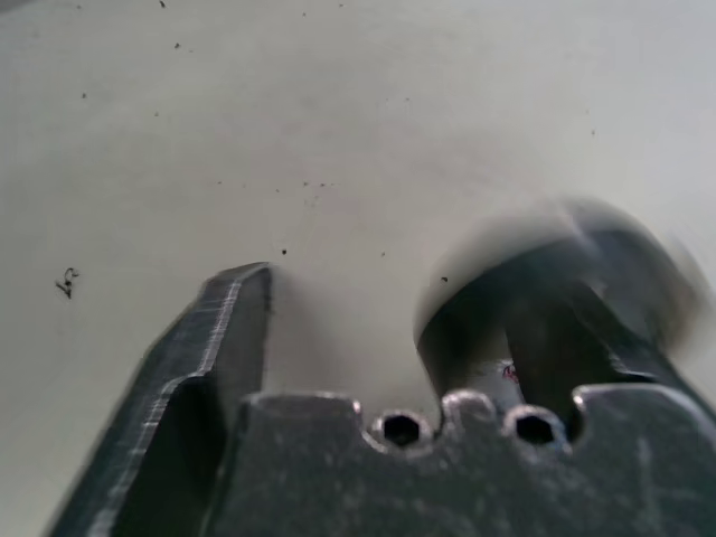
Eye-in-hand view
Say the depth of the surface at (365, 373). Approx. 10.4 cm
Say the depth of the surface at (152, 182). Approx. 11.8 cm
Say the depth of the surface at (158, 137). Approx. 12.3 cm
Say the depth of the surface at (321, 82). Approx. 13.0 cm
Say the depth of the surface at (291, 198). Approx. 11.8 cm
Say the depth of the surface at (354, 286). Approx. 11.1 cm
